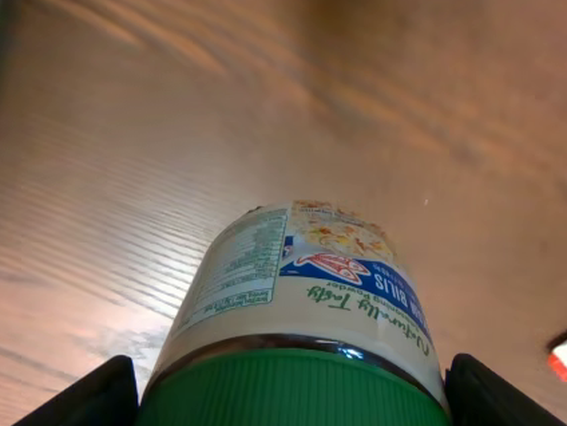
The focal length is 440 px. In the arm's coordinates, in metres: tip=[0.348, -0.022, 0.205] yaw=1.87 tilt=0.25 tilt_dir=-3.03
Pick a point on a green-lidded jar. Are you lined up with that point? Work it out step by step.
Green-lidded jar: at (294, 382)
Where the gripper would land: (265, 208)
Error right in the image ≈ 0.002 m
Error up in the image ≈ 0.015 m (as if seen from straight overhead; perspective puts the point's pixel below the landing spot)
Image right, in the arm's axes = (cos(yaw), sin(yaw)) = (cos(1.87), sin(1.87)) = (-0.295, 0.956)
Image up, in the arm's axes = (-sin(yaw), cos(yaw)) = (-0.956, -0.295)
Move = error right × image right + error up × image up = 0.002 × (-0.295, 0.956) + 0.015 × (-0.956, -0.295) = (-0.015, -0.003) m
New position = tip + move = (0.348, -0.022) + (-0.015, -0.003) = (0.333, -0.025) m
Distance to move = √((-0.015)² + (-0.003)²) = 0.015 m
Lined up (within 0.02 m)? 0.015 < 0.02, so yes
